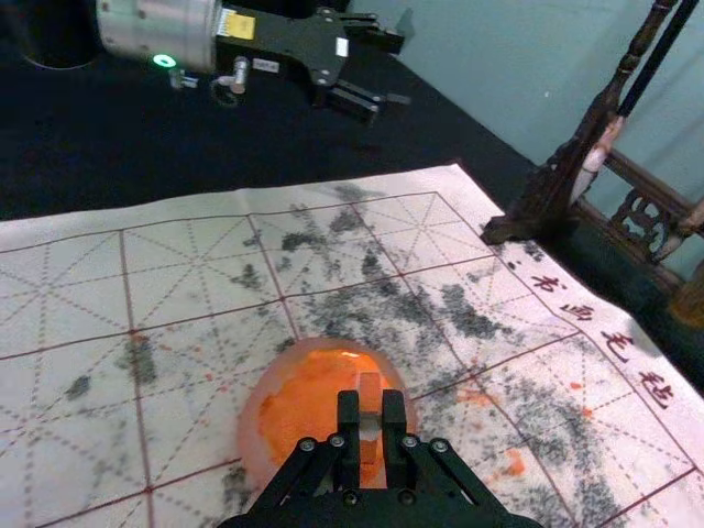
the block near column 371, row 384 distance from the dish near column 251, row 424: 10 centimetres
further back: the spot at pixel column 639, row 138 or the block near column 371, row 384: The spot at pixel column 639, row 138
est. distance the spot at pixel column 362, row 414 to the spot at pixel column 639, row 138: 42 centimetres
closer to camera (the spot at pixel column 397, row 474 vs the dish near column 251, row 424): The spot at pixel column 397, row 474
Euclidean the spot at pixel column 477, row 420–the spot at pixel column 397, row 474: 14 centimetres
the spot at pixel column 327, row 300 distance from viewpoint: 32 centimetres
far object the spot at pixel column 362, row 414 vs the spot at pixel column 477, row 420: The spot at pixel column 477, row 420
